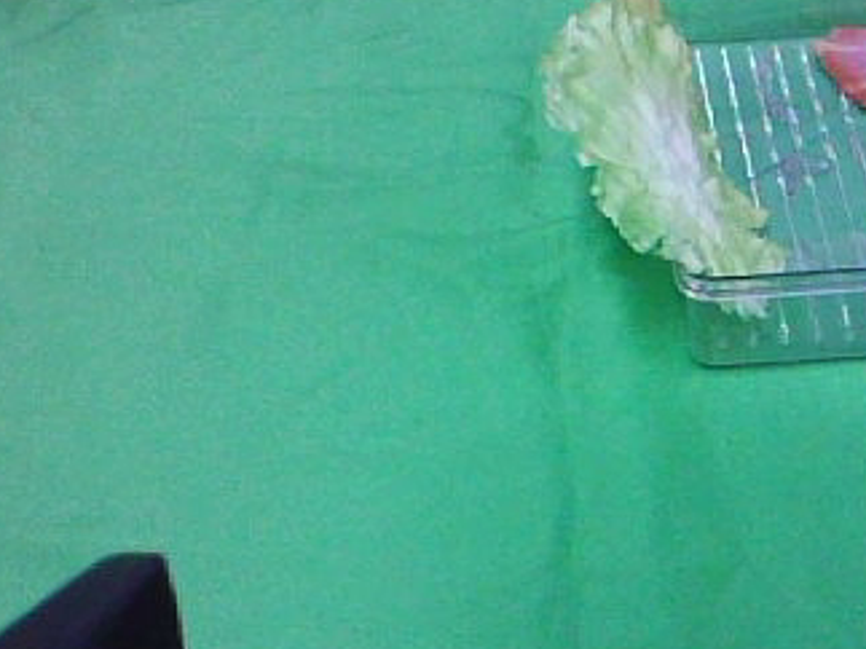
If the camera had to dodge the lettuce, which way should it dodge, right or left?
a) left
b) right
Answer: a
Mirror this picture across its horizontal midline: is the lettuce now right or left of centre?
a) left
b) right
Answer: b
